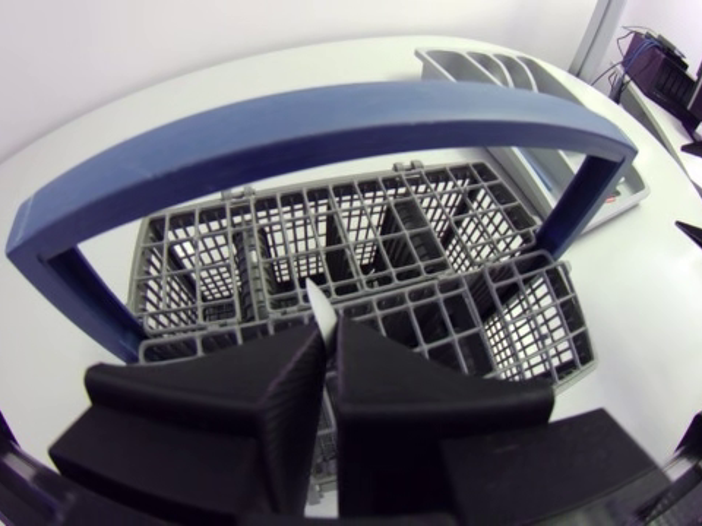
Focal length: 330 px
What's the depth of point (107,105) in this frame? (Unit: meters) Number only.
0.403
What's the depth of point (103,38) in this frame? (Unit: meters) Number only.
0.319
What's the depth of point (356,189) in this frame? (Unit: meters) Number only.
0.181
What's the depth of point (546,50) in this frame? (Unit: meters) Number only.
0.825
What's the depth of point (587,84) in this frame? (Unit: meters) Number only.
0.648
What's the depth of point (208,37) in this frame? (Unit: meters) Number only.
0.429
